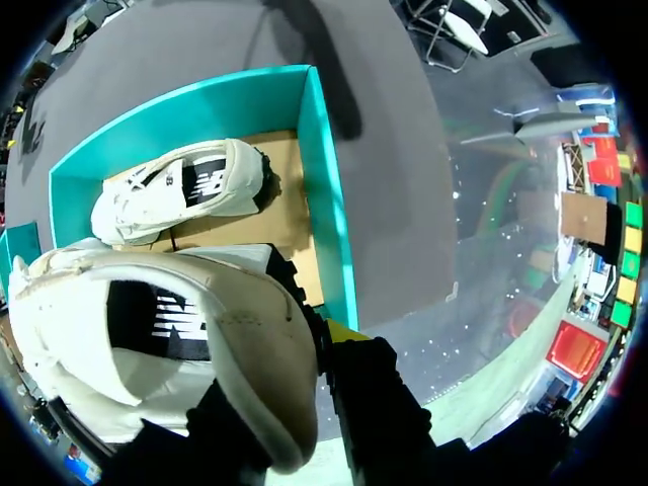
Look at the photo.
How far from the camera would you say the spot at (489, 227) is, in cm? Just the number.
38.5
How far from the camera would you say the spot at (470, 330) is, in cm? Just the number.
42.8
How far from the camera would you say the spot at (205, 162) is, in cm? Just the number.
22.3
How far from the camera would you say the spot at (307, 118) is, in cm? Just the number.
19.8
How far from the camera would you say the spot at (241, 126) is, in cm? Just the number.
23.1
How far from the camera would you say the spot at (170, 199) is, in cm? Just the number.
18.3
